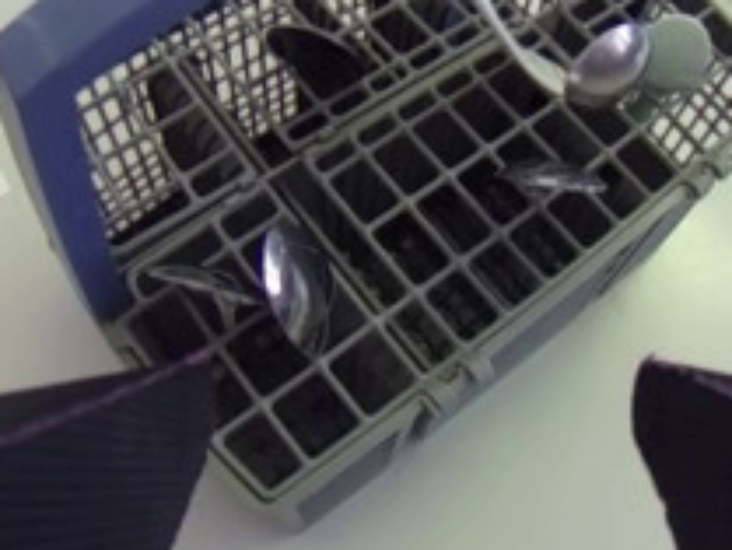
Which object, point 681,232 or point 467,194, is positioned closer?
point 467,194

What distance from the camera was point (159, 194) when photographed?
0.211 m

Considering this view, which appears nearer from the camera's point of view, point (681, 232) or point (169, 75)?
point (169, 75)

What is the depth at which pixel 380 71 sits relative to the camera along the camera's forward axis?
0.746ft

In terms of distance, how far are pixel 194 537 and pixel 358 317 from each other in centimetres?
14.1

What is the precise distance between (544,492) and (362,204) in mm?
149

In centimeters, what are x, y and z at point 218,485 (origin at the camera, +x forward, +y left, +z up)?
(29.6, 5.7, -8.1)

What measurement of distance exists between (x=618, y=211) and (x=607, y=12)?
0.070 meters

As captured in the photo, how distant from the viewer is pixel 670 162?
22.0 cm

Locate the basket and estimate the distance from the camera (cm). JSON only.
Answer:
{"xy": [513, 282], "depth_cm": 21.1}

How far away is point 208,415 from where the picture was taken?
4.20 inches

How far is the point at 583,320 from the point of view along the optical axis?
1.079 ft

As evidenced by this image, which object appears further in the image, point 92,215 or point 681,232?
point 681,232

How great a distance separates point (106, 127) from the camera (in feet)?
0.715

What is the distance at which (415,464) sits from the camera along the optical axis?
0.303m

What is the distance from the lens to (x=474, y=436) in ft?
1.011

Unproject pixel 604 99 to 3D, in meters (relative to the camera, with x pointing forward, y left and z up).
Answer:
(0.197, -0.062, 0.045)

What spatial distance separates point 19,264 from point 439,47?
21.0cm
